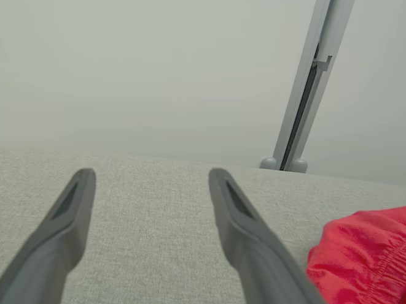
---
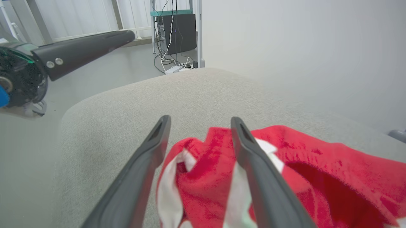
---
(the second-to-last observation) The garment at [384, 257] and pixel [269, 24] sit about 23.3 in from each other.
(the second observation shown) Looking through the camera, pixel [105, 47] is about 5.6 in away.
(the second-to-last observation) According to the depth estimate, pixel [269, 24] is 28.1 in from the camera.
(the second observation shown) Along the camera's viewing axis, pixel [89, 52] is 5.2 in out.
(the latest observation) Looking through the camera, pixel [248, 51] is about 32.6 in away.
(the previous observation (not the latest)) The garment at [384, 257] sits 9.8 in from the camera.
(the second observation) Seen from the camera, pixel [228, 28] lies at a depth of 34.6 in.
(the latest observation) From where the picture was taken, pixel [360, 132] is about 9.5 in away.
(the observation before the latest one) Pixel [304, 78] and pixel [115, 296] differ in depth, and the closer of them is pixel [115, 296].
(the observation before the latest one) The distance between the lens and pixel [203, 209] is 13.6 in.
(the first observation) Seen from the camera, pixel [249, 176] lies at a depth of 18.0 in.
